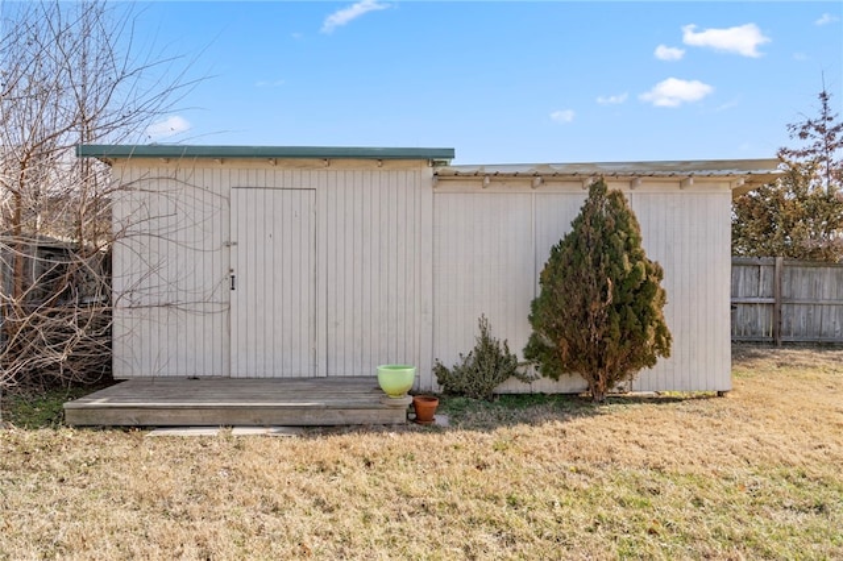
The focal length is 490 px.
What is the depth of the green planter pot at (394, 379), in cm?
424.6
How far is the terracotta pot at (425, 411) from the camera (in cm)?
425.4
